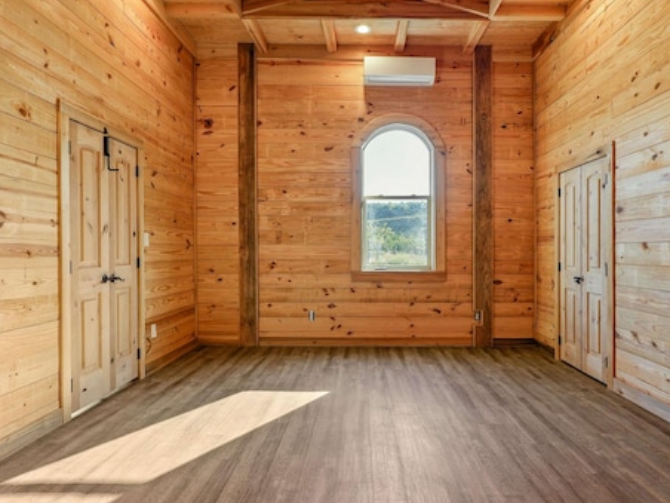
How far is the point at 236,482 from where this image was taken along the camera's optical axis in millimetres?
2234

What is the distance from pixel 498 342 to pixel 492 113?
2.76m

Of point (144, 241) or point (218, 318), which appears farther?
point (218, 318)

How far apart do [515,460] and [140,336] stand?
11.0 feet

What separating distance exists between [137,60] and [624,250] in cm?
449

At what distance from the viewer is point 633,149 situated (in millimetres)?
3206

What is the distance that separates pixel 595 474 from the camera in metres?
2.17

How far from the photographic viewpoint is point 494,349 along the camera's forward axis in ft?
16.6

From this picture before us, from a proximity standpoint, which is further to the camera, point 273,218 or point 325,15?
point 273,218

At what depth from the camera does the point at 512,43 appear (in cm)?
508

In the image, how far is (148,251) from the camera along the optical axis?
14.3 feet

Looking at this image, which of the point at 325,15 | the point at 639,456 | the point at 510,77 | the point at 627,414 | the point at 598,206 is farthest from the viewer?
the point at 510,77

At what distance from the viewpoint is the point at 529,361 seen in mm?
4478

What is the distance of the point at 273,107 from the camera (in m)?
5.37

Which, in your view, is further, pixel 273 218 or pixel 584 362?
pixel 273 218

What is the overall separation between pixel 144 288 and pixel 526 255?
4221mm

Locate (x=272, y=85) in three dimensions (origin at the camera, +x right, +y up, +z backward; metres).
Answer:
(-0.74, 1.99, -5.37)

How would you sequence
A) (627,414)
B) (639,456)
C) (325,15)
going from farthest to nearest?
(325,15), (627,414), (639,456)

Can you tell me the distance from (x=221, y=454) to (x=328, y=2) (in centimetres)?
412

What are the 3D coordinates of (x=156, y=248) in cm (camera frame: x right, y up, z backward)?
(-176, 3, -451)

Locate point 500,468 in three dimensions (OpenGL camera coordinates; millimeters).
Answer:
(882, -1151, -2271)

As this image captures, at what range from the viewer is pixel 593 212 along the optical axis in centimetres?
383

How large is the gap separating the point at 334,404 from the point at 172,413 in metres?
1.16
